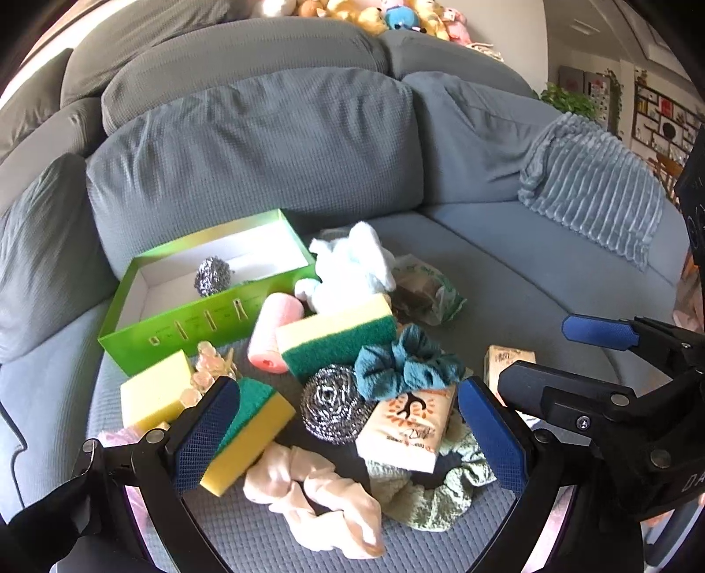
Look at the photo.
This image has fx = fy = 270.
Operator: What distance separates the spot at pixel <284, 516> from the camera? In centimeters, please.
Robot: Estimated at 15.0 centimeters.
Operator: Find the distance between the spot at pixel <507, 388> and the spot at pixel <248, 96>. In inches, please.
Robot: It comes to 21.6 inches.
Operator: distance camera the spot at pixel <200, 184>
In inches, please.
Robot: The depth is 13.8 inches.
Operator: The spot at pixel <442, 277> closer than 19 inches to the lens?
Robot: Yep.
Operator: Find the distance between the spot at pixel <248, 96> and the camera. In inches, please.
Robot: Estimated at 14.4 inches.
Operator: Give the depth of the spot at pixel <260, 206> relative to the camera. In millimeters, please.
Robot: Roughly 409 millimeters.
